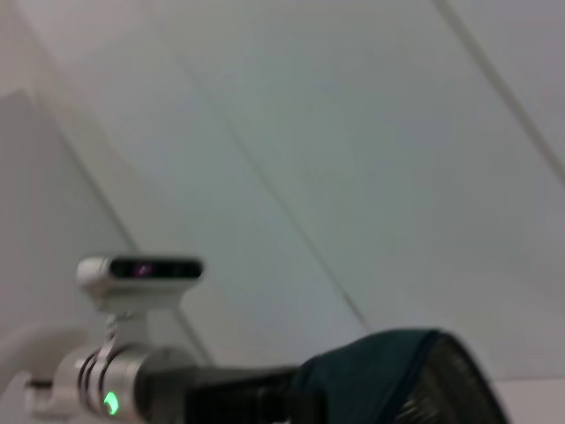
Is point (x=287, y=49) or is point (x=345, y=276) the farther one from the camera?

point (x=345, y=276)

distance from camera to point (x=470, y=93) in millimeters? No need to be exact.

437 millimetres

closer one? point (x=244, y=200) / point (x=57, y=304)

point (x=244, y=200)

